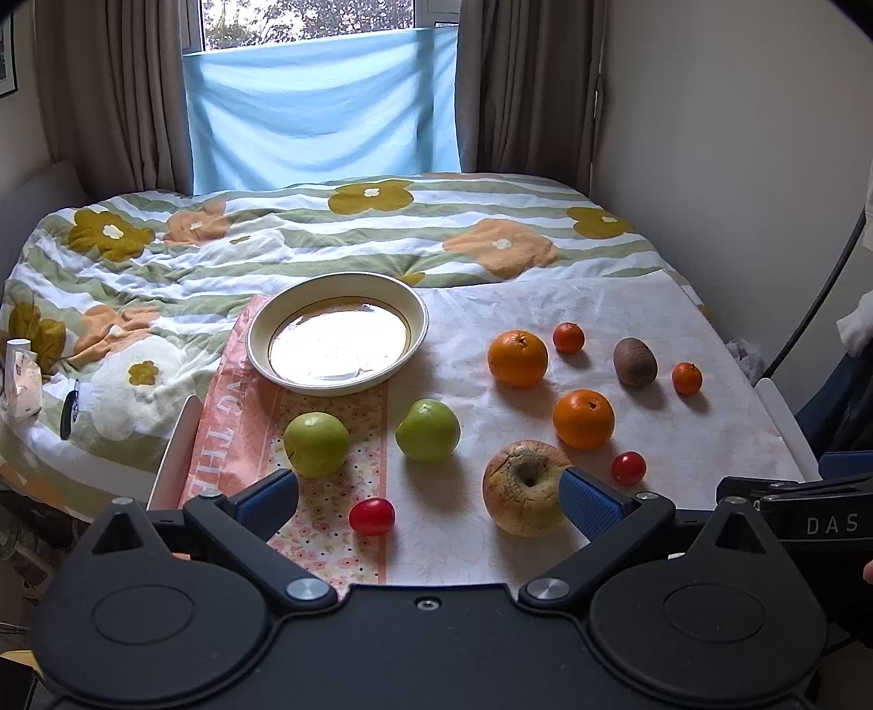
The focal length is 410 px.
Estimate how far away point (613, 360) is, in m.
0.44
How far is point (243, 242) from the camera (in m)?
1.00
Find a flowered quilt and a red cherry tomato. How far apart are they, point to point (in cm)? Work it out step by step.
Flowered quilt: at (129, 291), depth: about 85.7 cm
Red cherry tomato: at (371, 516), depth: about 29.1 cm
Gap across the image: about 83.4 cm
Depth gap = 85.7 - 29.1 = 56.6 cm
Total distance = sqrt(gap across the image^2 + depth gap^2) = sqrt(83.4^2 + 56.6^2) = 100.8 cm
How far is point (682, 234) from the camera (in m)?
1.02
